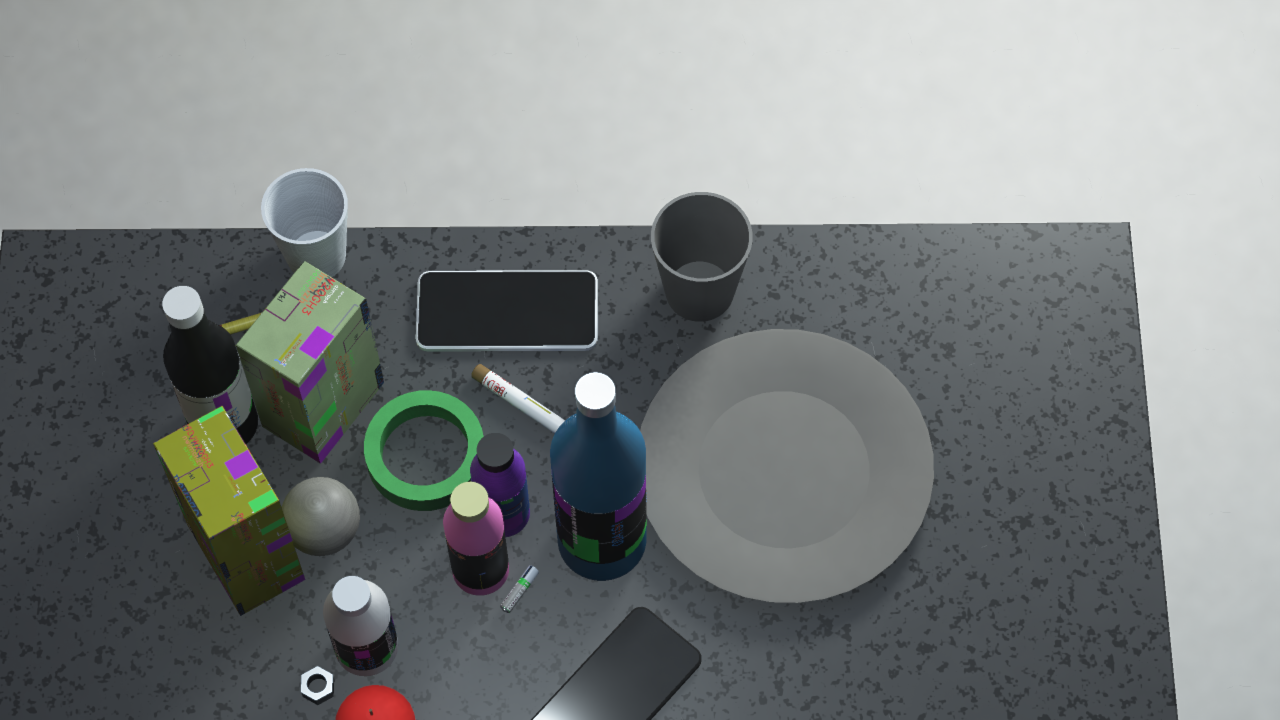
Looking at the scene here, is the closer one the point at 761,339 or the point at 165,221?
the point at 761,339

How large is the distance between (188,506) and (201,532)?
3.0 centimetres

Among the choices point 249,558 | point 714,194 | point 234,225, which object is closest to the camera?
point 249,558

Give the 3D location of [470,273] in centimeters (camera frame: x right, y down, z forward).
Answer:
(-15.1, -7.7, 236.0)

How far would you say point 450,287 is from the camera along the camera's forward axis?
2.35 metres

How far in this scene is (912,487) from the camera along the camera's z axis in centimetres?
226.3

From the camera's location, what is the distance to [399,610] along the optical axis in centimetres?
223.2

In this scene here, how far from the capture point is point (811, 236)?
2.38 meters

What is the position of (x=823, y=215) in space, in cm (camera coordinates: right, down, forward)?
(21.6, -17.0, 310.7)

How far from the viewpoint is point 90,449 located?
229.7cm

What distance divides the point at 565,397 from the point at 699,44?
0.99 metres

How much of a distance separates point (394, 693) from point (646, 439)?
31.7 cm

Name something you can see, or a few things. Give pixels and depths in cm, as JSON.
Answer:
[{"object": "bottle", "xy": [476, 540], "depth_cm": 213.4}, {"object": "box", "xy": [230, 510], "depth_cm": 208.1}]

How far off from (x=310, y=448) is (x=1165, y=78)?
136.1cm

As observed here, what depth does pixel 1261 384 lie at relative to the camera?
9.875ft

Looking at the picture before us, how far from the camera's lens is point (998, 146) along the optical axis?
314.6cm

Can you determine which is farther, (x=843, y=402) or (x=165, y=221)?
(x=165, y=221)

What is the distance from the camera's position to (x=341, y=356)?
2196 mm
